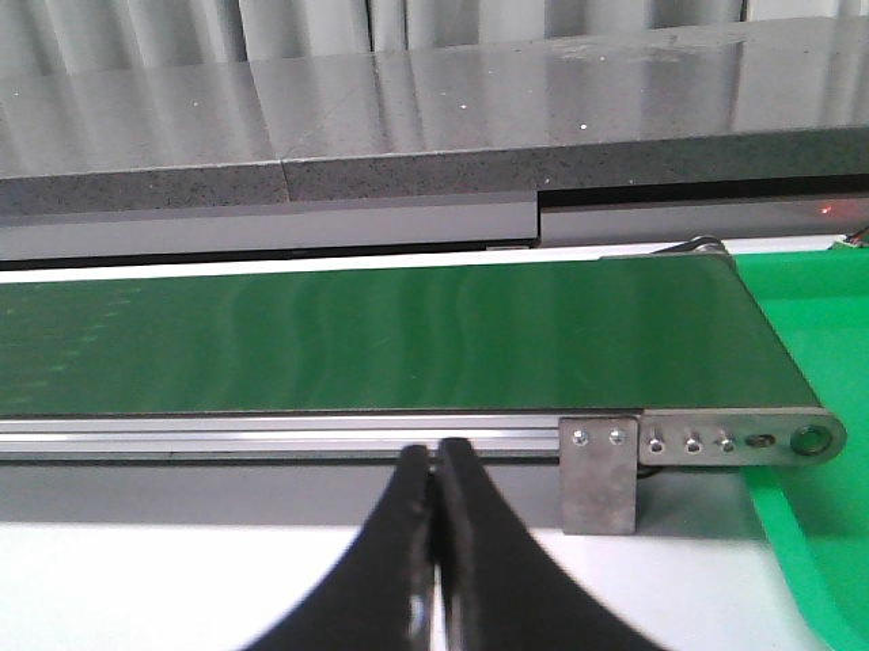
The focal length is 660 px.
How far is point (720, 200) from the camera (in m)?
0.564
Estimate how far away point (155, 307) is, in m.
0.410
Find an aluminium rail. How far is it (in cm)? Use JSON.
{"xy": [270, 436], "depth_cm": 31.1}
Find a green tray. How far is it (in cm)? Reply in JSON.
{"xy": [803, 341], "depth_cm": 42.6}
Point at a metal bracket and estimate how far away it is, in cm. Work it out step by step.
Location: (600, 475)
Edge pixels: (560, 476), (636, 476)
Size in the image = 636 - 560 = 76 px
True size ≈ 3.3 cm
Distance = focal length · true size / size in the image = 660 · 3.3 / 76 = 28.7 cm
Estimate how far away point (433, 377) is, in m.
0.319
